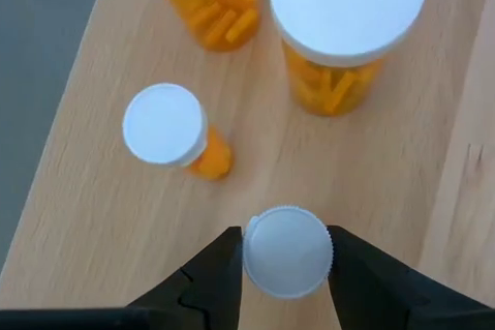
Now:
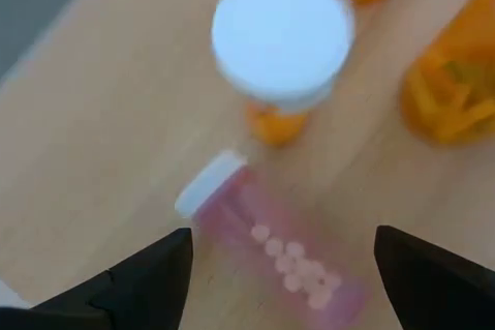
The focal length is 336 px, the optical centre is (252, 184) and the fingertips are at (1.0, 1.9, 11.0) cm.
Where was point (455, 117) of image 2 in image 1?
[329, 94]
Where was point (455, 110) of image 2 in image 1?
[327, 90]
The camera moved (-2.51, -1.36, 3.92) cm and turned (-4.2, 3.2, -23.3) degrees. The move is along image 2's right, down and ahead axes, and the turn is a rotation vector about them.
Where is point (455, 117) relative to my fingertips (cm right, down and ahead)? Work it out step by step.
In image 1: (329, 94)
Lens distortion: small
Without the rotation = (329, 94) rotated by (4.2, -3.2, 23.3) degrees = (345, 104)
Parallax in x = 345 - 455 = -110 px
Pixels from centre = 345 - 252 = 93 px
Depth = (focal length × move right - pixels from centre × move ahead) / parallax = (336 × (-2.51) - 93 × 3.92) / (-110) = (-843.36 - 364.56) / (-110) = -1207.92 / (-110) = 11.0 cm
Right of the camera = (x - centre x) × depth / focal length = (455 - 252) × 11.0 / 336 = 6.6 cm
Down from the camera = (y - centre y) × depth / focal length = (117 - 184) × 11.0 / 336 = -2.2 cm
Offset = (right, down, depth) - fingertips = (6.6, -2.2, 11.0) - (1.0, 1.9, 11.0) = (5.6, -4.1, 0.0) cm
Between the fingers? no
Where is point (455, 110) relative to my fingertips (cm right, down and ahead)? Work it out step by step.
In image 1: (327, 90)
Lens distortion: small
Without the rotation = (327, 90) rotated by (4.2, -3.2, 23.3) degrees = (345, 99)
Parallax in x = 345 - 455 = -110 px
Pixels from centre = 345 - 252 = 93 px
Depth = (focal length × move right - pixels from centre × move ahead) / parallax = (336 × (-2.51) - 93 × 3.92) / (-110) = (-843.36 - 364.56) / (-110) = -1207.92 / (-110) = 11.0 cm
Right of the camera = (x - centre x) × depth / focal length = (455 - 252) × 11.0 / 336 = 6.6 cm
Down from the camera = (y - centre y) × depth / focal length = (110 - 184) × 11.0 / 336 = -2.4 cm
Offset = (right, down, depth) - fingertips = (6.6, -2.4, 11.0) - (1.0, 1.9, 11.0) = (5.6, -4.3, 0.0) cm
Between the fingers? no
